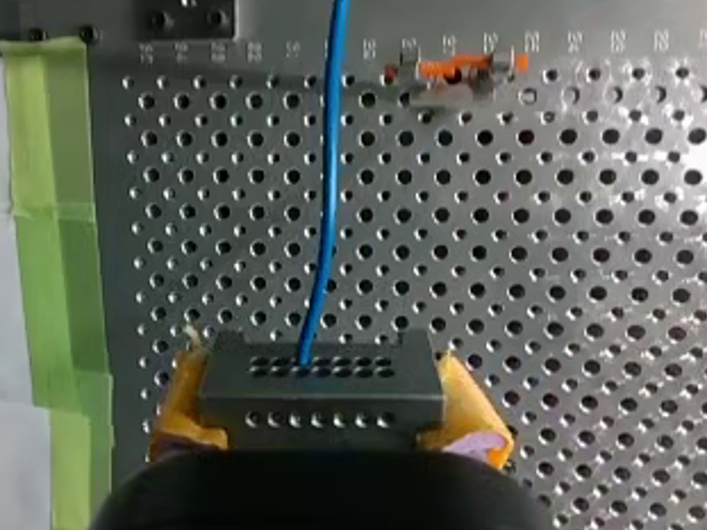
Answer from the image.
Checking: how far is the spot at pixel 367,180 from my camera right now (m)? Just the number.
0.370
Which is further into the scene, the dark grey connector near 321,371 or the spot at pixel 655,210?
spot at pixel 655,210
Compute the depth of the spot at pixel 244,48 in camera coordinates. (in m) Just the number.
0.360
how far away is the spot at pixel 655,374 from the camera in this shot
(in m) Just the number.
0.368
